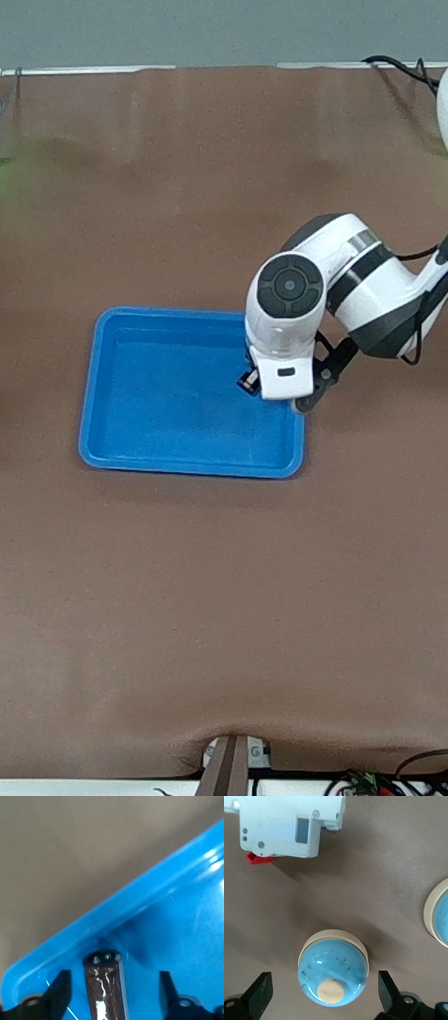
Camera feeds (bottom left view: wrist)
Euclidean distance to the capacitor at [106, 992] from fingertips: 1.9 centimetres.
